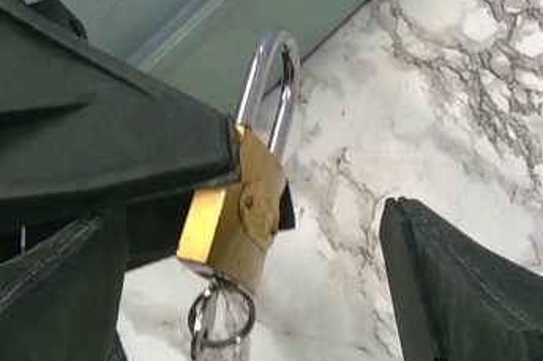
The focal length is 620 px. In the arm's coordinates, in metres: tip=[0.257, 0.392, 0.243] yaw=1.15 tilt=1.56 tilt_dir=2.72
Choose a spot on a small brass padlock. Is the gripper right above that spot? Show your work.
Small brass padlock: at (231, 229)
Where the gripper would land: (258, 216)
Offset right in the image ≈ 0.003 m
Offset up in the image ≈ -0.012 m
Image right, in the arm's axes = (cos(yaw), sin(yaw)) = (cos(1.15), sin(1.15)) = (0.408, 0.913)
Image up, in the arm's axes = (-sin(yaw), cos(yaw)) = (-0.913, 0.408)
Move = offset right × image right + offset up × image up = 0.003 × (0.408, 0.913) + (-0.012) × (-0.913, 0.408) = (0.012, -0.002) m
Target = tip + move = (0.257, 0.392) + (0.012, -0.002) = (0.269, 0.390) m
Distance to move = √(0.012² + (-0.002)²) = 0.012 m
Lined up (within 0.02 m)? 0.012 < 0.02, so yes
